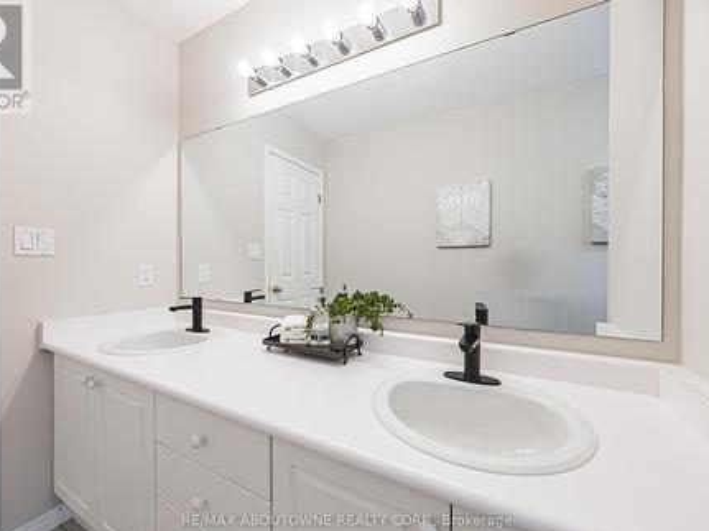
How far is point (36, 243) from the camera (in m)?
1.41
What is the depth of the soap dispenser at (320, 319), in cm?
126.7
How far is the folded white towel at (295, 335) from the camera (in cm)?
125.7
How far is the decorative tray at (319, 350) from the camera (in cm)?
121.5
